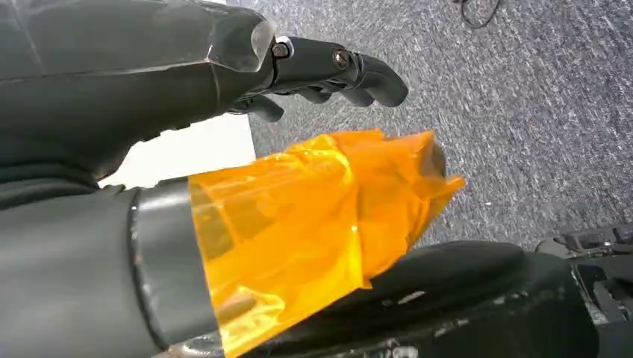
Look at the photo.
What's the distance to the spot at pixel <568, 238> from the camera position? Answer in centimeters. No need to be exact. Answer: Looking through the camera, the spot at pixel <568, 238> is about 43 centimetres away.
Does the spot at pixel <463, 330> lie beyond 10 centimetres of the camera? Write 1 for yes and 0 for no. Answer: 0
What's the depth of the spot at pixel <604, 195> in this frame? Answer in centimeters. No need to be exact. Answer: The range from the camera to the spot at pixel <604, 195> is 41 centimetres.
